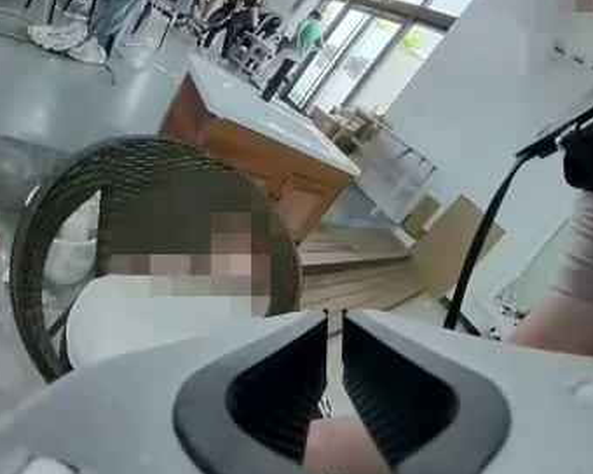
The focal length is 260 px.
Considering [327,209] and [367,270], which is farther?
[367,270]

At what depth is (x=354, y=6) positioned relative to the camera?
3855 millimetres

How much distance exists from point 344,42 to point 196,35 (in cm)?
291.6

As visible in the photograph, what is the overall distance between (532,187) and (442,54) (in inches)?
81.49

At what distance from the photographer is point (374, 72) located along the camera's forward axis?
3586mm

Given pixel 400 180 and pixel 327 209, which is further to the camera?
pixel 400 180

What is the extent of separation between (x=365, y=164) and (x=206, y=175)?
2722mm

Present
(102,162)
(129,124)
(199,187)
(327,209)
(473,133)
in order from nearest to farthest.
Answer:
(102,162)
(199,187)
(327,209)
(129,124)
(473,133)

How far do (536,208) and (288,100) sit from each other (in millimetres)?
4693

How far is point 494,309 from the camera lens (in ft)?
7.179

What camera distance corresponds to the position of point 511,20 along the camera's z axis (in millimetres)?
1820

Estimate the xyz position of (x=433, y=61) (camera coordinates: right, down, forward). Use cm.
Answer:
(174.2, -226.1, 262.1)

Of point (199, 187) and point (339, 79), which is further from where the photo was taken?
point (339, 79)

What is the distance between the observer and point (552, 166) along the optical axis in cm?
181.1

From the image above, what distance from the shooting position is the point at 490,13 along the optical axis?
6.524ft

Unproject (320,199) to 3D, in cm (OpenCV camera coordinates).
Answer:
(8.5, -13.8, 96.8)

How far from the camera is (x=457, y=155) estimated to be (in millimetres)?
2498

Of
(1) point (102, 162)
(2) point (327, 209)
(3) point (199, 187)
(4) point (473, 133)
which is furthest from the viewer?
(4) point (473, 133)

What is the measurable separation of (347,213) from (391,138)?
1.314m

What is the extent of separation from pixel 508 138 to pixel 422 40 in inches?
86.26

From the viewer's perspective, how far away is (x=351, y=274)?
1782 mm

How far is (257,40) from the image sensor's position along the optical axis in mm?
4352

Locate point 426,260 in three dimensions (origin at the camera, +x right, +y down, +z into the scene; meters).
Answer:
(1.399, 0.298, 2.677)
